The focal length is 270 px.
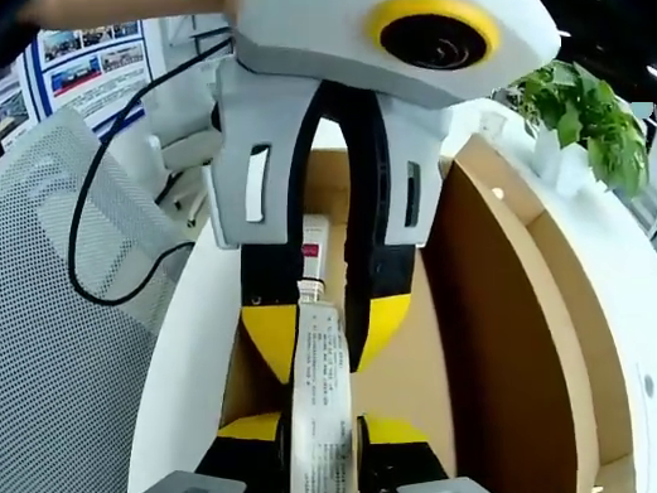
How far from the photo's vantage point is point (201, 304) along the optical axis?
0.712ft

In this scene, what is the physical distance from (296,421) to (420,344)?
0.126m

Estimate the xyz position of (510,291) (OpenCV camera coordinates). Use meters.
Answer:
(0.117, 0.024, 0.142)

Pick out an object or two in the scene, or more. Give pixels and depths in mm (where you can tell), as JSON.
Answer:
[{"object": "box", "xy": [511, 344], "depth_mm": 129}, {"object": "tube", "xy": [312, 266], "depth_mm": 207}, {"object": "green plant", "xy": [593, 117]}]

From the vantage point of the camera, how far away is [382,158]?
98 mm

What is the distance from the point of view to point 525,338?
0.118m

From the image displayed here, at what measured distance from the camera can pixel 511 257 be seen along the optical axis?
146 millimetres

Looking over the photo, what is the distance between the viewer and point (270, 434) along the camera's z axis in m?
0.074

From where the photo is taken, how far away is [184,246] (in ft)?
0.924

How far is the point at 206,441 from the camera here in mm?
133

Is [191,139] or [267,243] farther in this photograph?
[191,139]

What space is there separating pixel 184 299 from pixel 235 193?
186mm

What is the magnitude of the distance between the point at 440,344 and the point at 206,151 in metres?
1.571

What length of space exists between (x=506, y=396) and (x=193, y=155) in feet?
5.428

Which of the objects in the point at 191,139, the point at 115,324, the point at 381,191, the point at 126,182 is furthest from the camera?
the point at 191,139

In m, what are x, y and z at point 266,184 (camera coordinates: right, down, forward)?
(-0.020, -0.021, 0.084)

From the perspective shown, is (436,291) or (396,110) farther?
(436,291)

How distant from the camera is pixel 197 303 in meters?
0.218
